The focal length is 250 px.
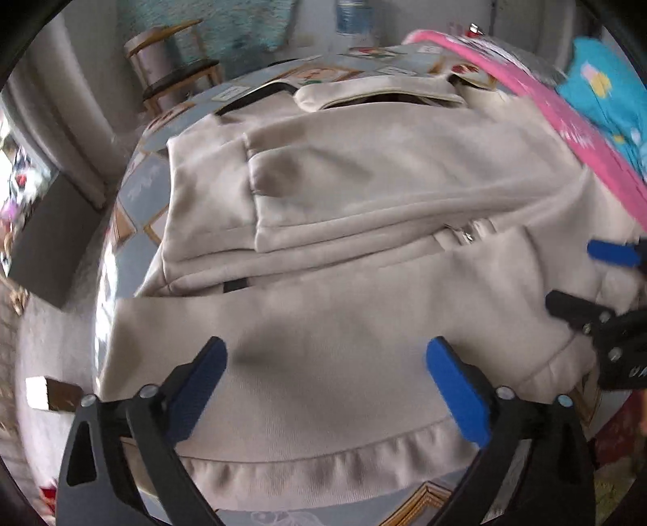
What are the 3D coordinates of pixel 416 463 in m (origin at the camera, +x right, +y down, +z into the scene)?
(0.044, 0.089, 0.085)

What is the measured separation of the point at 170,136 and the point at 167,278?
0.271 m

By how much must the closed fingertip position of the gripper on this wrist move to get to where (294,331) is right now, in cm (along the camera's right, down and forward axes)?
(-1.4, -0.6, -1.0)

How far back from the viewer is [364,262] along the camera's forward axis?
13.3cm

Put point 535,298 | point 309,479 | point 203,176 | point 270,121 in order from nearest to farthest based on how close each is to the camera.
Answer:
1. point 309,479
2. point 535,298
3. point 203,176
4. point 270,121

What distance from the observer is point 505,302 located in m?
0.116

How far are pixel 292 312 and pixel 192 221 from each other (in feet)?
0.291

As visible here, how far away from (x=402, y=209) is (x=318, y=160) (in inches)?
3.16

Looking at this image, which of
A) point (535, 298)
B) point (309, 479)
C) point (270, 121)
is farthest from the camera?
point (270, 121)

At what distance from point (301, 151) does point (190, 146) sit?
13.5 cm

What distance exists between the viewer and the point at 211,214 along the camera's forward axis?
146mm

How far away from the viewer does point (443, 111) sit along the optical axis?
0.207 metres

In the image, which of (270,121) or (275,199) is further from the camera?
(270,121)

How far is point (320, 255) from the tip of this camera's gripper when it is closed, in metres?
0.044

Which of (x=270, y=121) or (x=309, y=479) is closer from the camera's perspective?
(x=309, y=479)

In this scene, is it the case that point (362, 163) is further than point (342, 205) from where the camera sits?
Yes

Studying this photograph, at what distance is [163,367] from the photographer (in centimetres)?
10.7

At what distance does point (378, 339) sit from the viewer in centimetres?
11.6

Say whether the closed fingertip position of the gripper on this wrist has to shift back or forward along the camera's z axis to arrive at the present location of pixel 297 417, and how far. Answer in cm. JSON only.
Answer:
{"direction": "back", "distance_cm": 2.7}

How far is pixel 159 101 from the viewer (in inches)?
39.78

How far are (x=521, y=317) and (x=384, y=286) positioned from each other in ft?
0.292

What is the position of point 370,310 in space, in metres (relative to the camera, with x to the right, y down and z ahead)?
(0.023, 0.019, 0.121)

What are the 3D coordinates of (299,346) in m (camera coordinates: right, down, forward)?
(-0.012, 0.036, 0.118)

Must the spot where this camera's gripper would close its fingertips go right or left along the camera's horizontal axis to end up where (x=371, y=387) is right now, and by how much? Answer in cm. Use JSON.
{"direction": "right", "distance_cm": 2.3}

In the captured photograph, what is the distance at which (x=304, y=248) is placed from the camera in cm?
13.7

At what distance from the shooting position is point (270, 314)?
12.3cm

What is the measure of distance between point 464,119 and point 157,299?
32.2 cm
